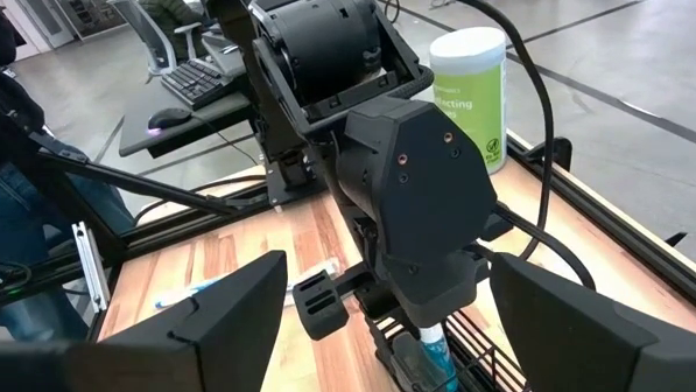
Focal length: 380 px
Question: Report the point-to-point distance between the point at (400, 351) and the point at (16, 259).
[1] 152.4 cm [2] 77.0 cm [3] 108.3 cm [4] 54.7 cm
Answer: 2

Question: Report the point-to-point distance between the point at (148, 168) and the point at (211, 147).
[1] 26.0 cm [2] 13.5 cm [3] 7.0 cm [4] 50.2 cm
Answer: 4

Question: Report the point-to-point distance between the point at (424, 258) and the point at (486, 43).
[1] 29.8 cm [2] 44.0 cm
Answer: 2

Question: In this picture, how far from the camera is the point at (424, 258)?
[1] 40.6 cm [2] 18.6 cm [3] 88.4 cm [4] 192.7 cm
Answer: 2

Question: I'd like the distance from the camera to the point at (486, 43).
[1] 105.3 cm [2] 52.1 cm
Answer: 2

